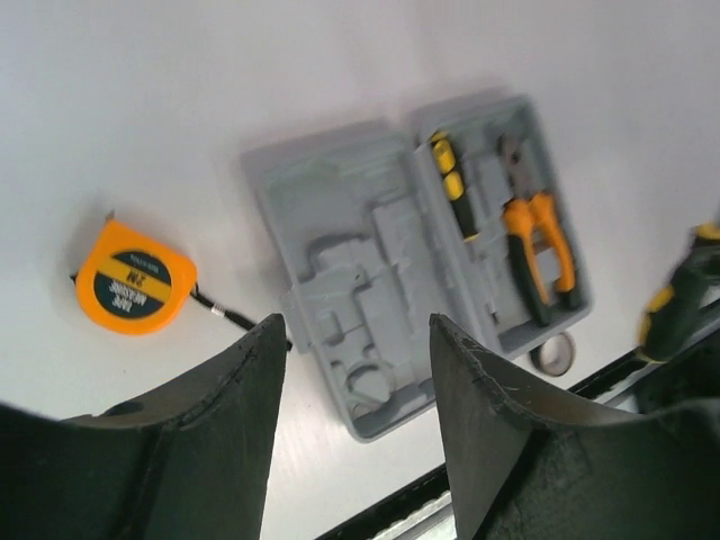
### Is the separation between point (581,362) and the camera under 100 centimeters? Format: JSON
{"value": true}

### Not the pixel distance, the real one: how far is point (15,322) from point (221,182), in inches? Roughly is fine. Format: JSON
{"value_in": 6}

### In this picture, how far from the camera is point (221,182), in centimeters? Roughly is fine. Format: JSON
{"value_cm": 29}

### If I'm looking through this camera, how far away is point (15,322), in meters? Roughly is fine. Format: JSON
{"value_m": 0.25}

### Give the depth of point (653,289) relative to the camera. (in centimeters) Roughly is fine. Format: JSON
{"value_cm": 45}

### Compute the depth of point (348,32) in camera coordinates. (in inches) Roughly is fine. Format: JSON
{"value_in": 13}

